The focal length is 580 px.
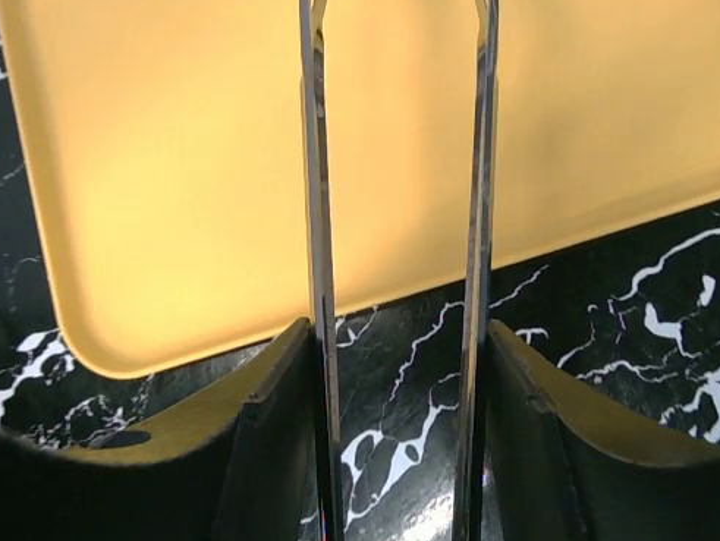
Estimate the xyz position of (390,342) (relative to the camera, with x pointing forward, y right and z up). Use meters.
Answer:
(0.233, 0.013, -0.029)

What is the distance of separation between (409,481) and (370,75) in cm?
16.6

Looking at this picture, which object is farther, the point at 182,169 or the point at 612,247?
the point at 182,169

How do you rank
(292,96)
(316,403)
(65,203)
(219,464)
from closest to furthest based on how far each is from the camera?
1. (219,464)
2. (316,403)
3. (292,96)
4. (65,203)

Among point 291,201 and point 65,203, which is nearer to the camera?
point 291,201

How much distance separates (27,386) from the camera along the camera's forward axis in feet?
0.920

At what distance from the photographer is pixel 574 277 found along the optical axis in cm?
21.4

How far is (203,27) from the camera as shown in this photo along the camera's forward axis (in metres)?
0.264

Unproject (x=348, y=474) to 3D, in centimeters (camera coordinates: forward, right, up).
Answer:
(23.4, -0.4, -8.2)

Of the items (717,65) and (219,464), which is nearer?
(219,464)

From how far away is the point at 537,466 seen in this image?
3.39 inches

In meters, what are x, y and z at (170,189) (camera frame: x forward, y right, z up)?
(0.263, -0.084, 0.036)

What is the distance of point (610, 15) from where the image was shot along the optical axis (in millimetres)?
213

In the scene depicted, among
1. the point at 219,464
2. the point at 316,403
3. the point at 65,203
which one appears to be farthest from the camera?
the point at 65,203

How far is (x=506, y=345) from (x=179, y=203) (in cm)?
18.4

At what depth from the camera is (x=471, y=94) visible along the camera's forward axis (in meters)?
0.227

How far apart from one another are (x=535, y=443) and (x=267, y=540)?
4.6cm

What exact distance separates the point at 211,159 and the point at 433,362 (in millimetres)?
131

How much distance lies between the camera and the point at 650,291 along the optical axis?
0.675 ft

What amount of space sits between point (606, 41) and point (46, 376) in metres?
0.285

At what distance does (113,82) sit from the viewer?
27.6 centimetres

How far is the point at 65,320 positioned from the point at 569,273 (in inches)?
8.44

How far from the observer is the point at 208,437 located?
7.6 centimetres
